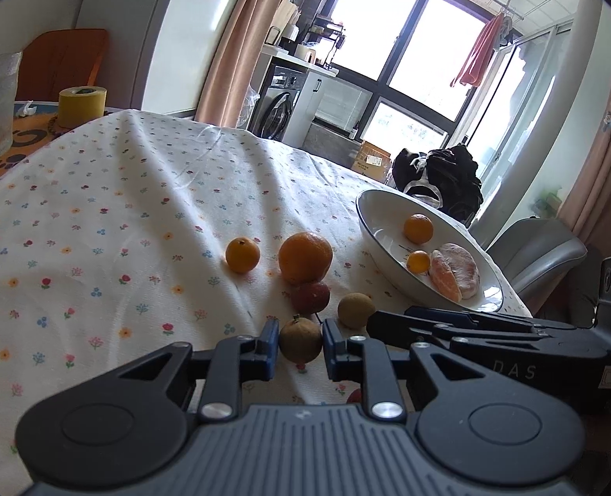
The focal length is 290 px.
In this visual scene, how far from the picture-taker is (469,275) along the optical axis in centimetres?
30.4

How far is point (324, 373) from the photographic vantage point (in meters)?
0.17

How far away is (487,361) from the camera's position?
10.0 cm

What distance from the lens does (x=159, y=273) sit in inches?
6.85

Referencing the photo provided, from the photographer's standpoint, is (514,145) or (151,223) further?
(514,145)

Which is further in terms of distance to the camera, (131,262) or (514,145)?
(514,145)

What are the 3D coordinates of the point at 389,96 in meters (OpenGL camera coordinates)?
(0.785, 1.420, -2.385)

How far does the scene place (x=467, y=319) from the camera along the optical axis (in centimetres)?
18.2

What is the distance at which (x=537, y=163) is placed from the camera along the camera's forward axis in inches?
37.38

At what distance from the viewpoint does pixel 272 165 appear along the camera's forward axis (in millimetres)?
364

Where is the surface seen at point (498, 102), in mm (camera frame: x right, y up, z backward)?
(1387, 1057, -1558)

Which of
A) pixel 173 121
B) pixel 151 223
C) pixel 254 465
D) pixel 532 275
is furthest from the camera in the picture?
pixel 532 275

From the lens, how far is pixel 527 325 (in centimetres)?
14.6

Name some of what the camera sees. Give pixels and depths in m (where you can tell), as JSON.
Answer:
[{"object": "large orange", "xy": [305, 256], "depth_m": 0.200}, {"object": "white bowl", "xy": [368, 215]}, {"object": "dark red fruit", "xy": [310, 297], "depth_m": 0.188}, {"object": "small orange", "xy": [243, 255], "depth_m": 0.200}, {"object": "small brown fruit", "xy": [300, 342], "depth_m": 0.126}, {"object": "tablecloth", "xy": [110, 215], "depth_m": 0.194}]

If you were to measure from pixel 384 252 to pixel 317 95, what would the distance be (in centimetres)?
250.4

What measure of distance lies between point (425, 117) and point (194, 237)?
276.0 cm

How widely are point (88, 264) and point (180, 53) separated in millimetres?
920

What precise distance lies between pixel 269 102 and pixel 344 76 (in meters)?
1.31
